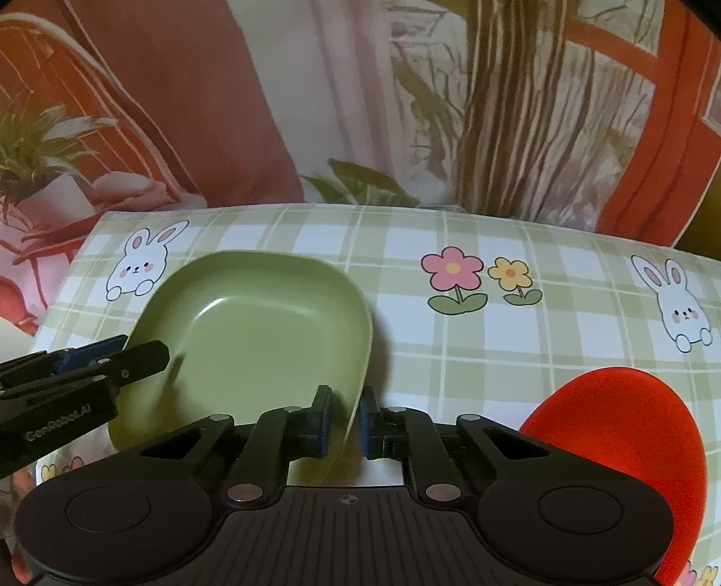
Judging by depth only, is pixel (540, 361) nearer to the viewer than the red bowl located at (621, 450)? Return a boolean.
False
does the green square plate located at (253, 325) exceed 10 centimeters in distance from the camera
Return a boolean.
True
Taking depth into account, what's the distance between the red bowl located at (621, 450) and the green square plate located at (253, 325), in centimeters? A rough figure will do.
22 centimeters
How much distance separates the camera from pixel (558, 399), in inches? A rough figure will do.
5 inches
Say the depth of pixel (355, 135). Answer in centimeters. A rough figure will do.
25 centimeters
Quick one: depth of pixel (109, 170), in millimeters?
286 millimeters
